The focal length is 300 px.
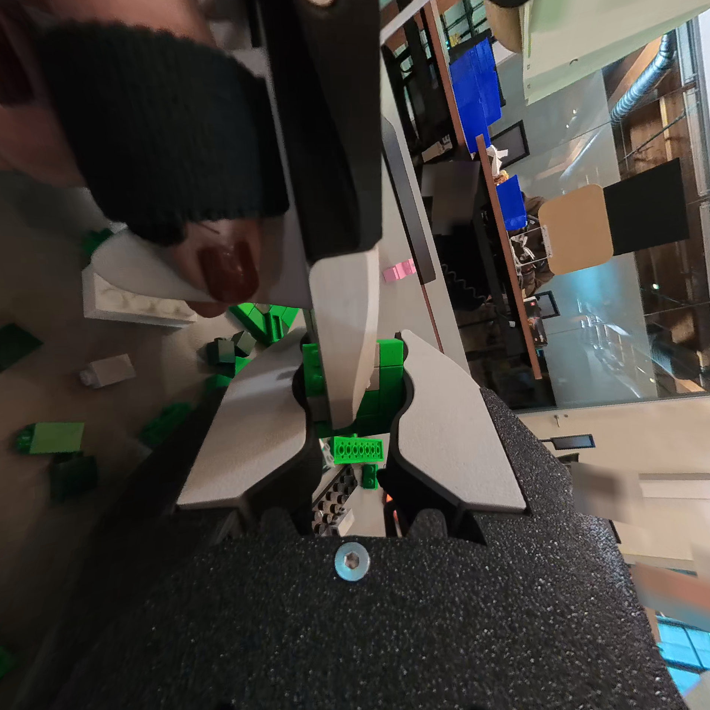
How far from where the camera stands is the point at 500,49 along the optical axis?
284.5 cm

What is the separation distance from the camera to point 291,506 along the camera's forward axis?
7.4 centimetres

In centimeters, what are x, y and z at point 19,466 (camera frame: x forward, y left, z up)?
(7.8, 8.7, -2.9)

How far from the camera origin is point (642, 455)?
3404 millimetres

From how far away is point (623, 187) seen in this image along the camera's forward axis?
1.183 meters

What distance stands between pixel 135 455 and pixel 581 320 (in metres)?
4.103

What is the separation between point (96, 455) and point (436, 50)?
1.908 metres

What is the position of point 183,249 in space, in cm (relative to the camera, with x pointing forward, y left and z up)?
(5.9, 3.3, 2.1)

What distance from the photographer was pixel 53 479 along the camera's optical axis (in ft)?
0.264

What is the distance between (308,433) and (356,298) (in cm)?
3.7

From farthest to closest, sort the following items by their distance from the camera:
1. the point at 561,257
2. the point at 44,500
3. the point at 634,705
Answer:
1. the point at 561,257
2. the point at 44,500
3. the point at 634,705

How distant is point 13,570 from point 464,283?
5.611 ft

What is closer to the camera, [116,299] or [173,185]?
[173,185]

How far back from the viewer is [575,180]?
2.946 metres

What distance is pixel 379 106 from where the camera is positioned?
0.156 ft

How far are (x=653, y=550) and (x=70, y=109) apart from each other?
5.578 meters

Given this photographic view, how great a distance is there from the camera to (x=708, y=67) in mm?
2365

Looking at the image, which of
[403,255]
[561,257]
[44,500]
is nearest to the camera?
[44,500]

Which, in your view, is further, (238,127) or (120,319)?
(120,319)

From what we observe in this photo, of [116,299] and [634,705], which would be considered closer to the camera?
[634,705]

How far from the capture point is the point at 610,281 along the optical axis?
3.067 m

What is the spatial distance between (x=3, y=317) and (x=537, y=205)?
2.415 metres

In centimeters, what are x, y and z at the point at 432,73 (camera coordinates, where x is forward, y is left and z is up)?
(149.7, -39.3, 141.2)
